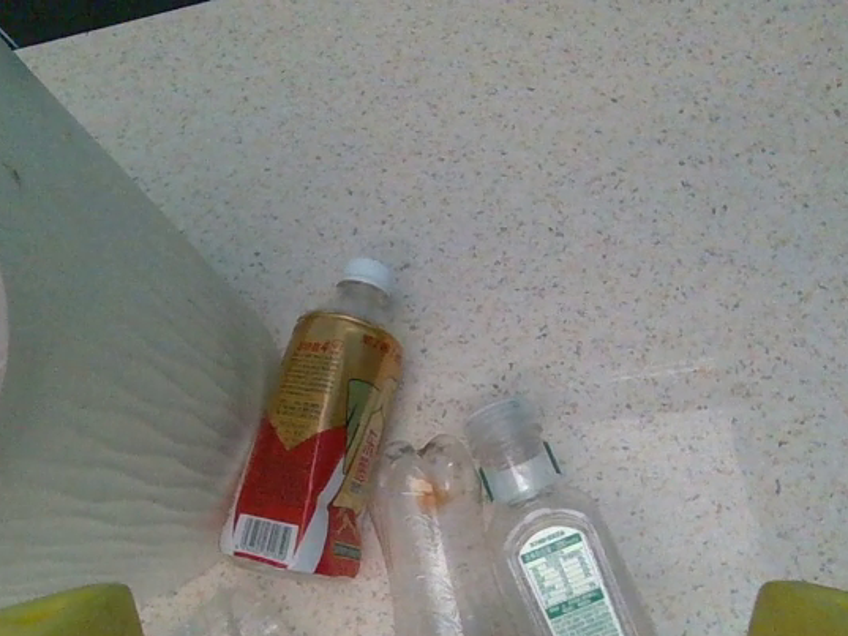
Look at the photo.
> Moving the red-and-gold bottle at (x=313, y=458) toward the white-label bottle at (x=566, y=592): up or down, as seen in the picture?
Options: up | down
down
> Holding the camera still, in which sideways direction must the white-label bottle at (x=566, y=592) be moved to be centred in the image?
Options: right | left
left
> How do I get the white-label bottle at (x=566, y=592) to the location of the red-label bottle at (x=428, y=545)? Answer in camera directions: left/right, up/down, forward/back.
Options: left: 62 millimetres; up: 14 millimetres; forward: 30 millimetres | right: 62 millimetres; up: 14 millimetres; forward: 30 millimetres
left: 62 millimetres; up: 14 millimetres; forward: 30 millimetres
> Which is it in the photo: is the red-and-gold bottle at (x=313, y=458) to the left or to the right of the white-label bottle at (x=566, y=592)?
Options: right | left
left
